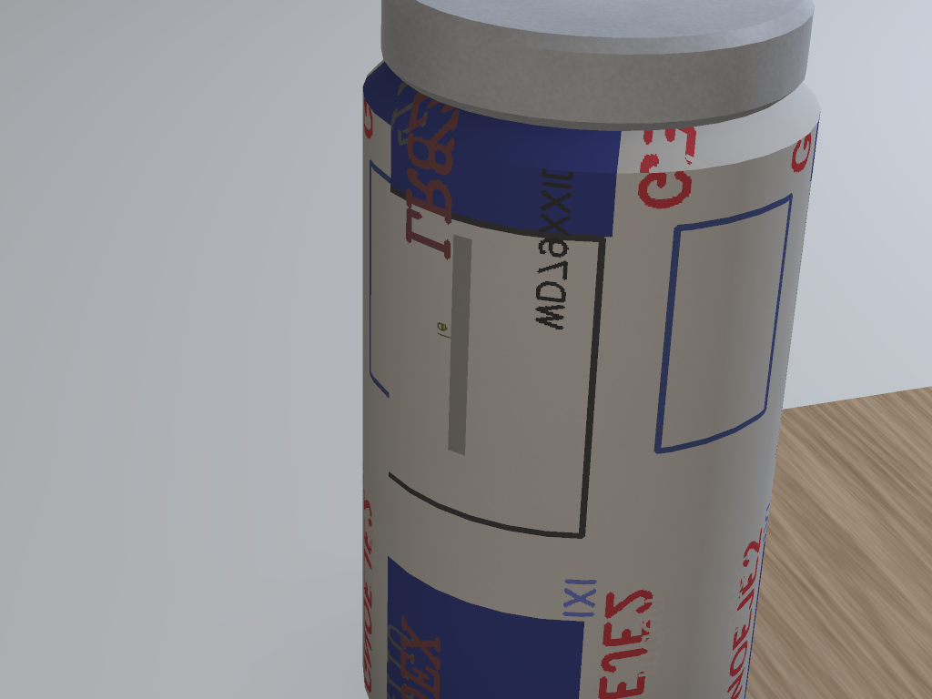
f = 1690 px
the spot at pixel (747, 334) to the jar at (576, 339) dist:
3.1 cm
the spot at pixel (383, 672) to the spot at pixel (508, 96) dist:
12.5 cm
the spot at pixel (391, 292) to the spot at pixel (691, 271) dist:
5.3 cm
the spot at pixel (374, 335) to the spot at pixel (420, 6) dist:
6.2 cm
